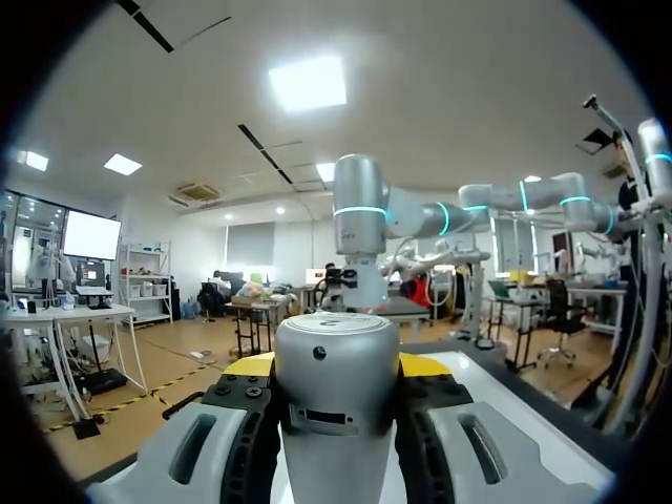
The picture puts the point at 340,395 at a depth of 7 cm.
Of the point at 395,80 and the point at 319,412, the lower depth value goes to the point at 319,412.
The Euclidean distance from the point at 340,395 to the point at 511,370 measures 242 cm.
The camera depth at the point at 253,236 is 508 cm.
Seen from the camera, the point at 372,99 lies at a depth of 172 cm.
